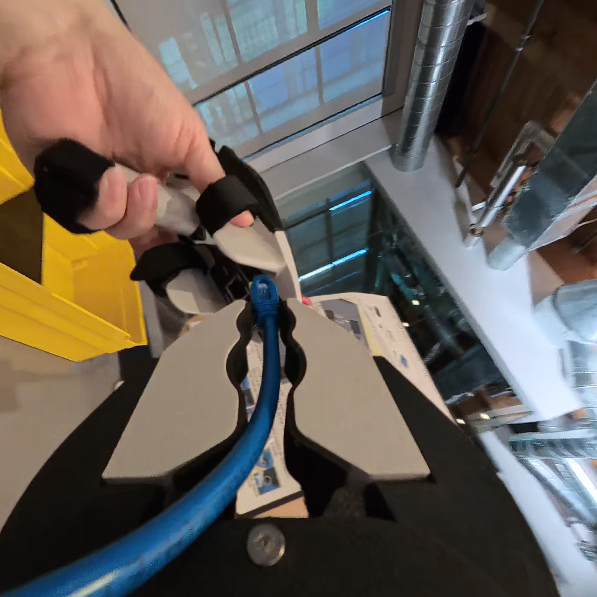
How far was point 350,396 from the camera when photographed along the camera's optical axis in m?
0.082

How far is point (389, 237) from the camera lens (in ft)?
15.400

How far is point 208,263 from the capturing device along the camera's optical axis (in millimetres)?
226

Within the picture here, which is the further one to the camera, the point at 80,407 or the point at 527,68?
the point at 527,68

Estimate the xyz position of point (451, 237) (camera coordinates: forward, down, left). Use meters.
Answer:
(3.152, -0.545, -1.398)

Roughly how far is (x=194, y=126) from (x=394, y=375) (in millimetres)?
166

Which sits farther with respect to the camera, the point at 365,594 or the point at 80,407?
the point at 80,407

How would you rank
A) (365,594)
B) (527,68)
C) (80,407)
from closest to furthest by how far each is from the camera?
1. (365,594)
2. (80,407)
3. (527,68)

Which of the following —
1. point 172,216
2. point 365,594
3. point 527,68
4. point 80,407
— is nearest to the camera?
point 365,594

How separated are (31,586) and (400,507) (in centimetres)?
5.9

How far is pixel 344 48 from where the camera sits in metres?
3.059

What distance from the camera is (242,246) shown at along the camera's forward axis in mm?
188

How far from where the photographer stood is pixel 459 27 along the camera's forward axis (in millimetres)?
2440

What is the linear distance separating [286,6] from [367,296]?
9.713 ft

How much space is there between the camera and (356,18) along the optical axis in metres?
2.903

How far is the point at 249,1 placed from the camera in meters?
2.489

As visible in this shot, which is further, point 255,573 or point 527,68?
point 527,68

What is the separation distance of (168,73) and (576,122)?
2707 mm

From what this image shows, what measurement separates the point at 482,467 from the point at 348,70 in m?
3.863

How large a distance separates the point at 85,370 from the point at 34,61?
40.9 cm

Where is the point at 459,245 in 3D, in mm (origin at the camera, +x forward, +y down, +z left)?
(3107, -458, -1453)

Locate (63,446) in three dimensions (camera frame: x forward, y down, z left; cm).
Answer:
(6.3, 3.2, 5.1)

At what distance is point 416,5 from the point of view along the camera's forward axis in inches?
115.48
